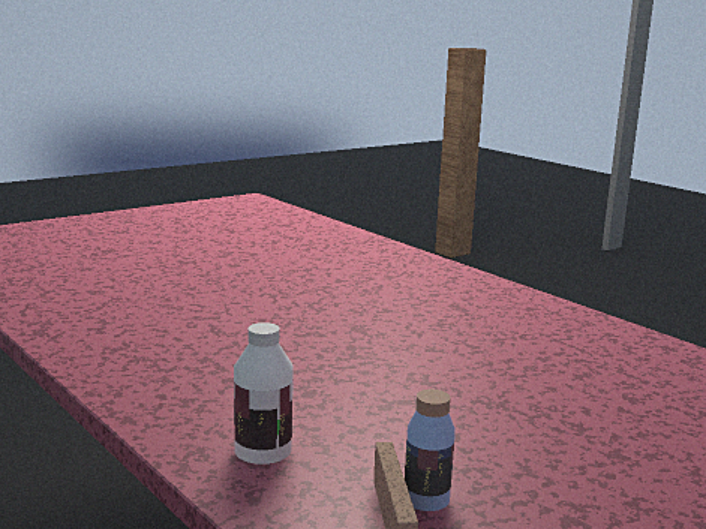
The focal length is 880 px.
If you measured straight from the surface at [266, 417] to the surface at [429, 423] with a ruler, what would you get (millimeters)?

approximately 168 millimeters

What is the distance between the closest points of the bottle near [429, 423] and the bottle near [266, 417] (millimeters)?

approximately 128 millimeters

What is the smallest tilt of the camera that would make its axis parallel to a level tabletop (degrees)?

approximately 17°

